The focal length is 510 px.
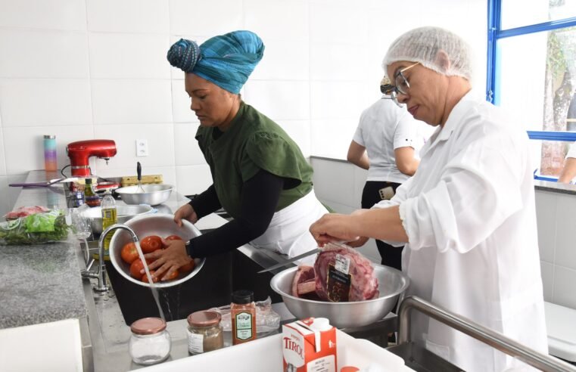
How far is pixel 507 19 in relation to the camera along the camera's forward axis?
443 centimetres

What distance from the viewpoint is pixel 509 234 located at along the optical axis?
1142 millimetres

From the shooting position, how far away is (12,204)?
9.86ft

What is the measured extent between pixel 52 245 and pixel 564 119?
14.2 feet

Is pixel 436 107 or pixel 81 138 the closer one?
pixel 436 107

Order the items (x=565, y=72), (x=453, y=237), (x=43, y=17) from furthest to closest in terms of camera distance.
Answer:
(x=565, y=72) > (x=43, y=17) > (x=453, y=237)

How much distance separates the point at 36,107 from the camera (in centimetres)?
299

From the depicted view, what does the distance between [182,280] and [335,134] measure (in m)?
2.77

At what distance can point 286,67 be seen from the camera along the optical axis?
3.65 m

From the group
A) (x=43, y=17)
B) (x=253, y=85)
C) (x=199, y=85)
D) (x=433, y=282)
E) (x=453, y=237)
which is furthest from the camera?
(x=253, y=85)

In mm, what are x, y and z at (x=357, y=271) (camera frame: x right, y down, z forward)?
(149, 184, 1087)

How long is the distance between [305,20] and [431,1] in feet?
3.85

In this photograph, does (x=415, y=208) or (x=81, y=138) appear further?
(x=81, y=138)

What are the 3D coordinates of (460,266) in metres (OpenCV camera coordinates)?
(0.40, 0.19, 1.19)

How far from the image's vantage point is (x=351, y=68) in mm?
3918

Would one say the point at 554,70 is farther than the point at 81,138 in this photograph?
Yes

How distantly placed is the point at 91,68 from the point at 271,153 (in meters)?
2.06

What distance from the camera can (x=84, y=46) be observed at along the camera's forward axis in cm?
305

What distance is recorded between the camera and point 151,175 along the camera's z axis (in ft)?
10.3

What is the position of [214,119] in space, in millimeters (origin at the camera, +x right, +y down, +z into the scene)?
(-236, -215, 1634)

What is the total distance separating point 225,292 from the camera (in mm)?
1898

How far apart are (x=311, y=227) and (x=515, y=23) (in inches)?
159

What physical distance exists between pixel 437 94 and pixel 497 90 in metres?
3.81
